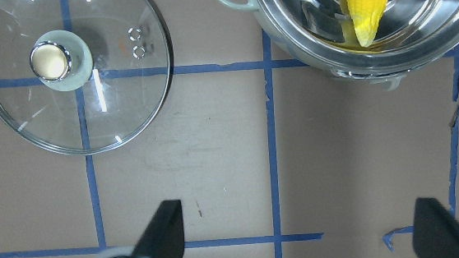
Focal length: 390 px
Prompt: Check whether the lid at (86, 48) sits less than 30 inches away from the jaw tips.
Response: Yes

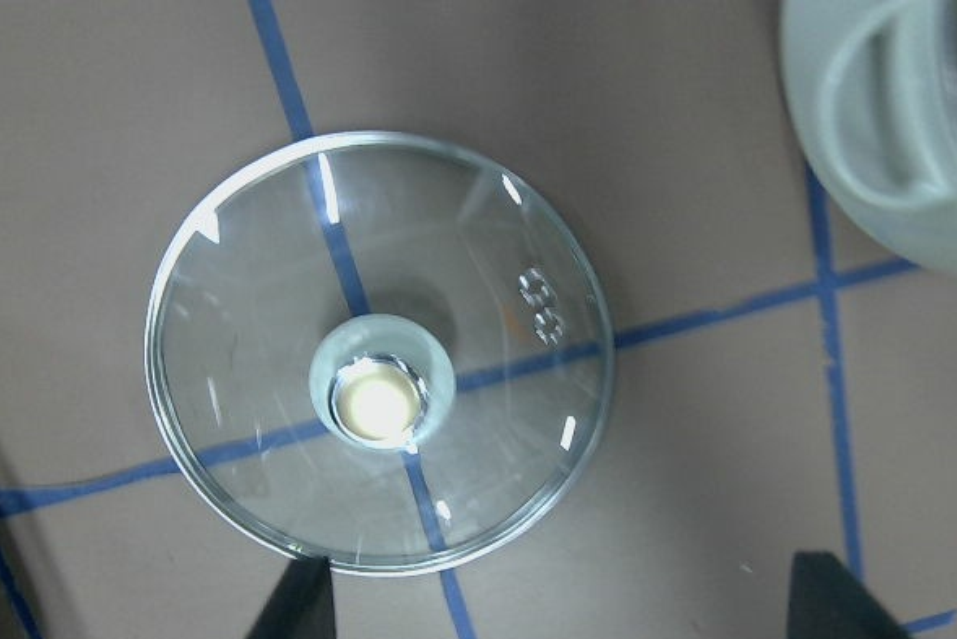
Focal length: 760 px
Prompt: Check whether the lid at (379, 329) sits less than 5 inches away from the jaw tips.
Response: No

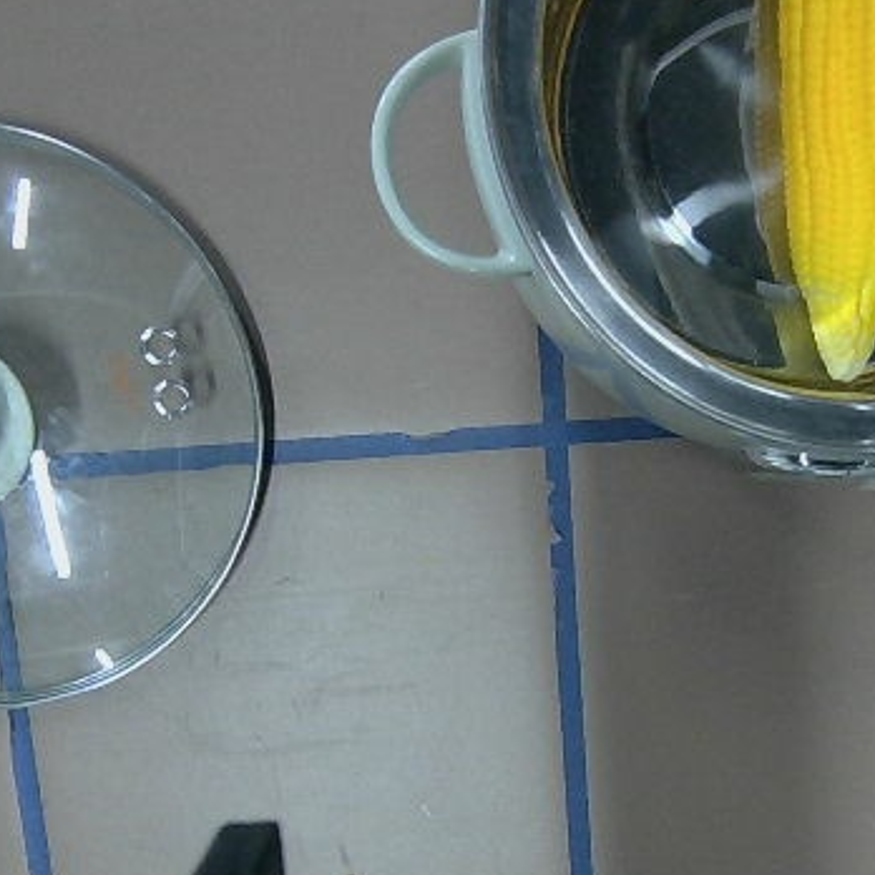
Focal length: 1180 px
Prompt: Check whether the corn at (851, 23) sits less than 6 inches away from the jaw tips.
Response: No

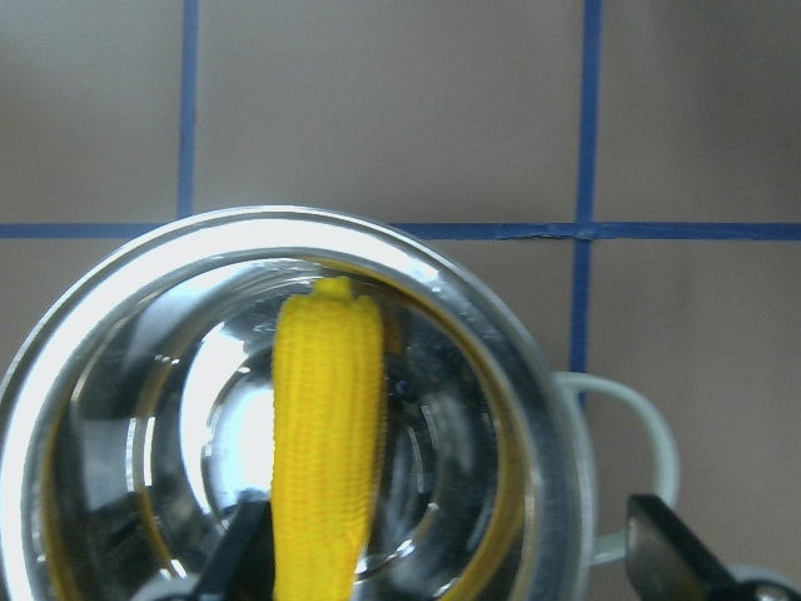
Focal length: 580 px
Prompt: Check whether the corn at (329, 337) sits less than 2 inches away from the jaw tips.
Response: No

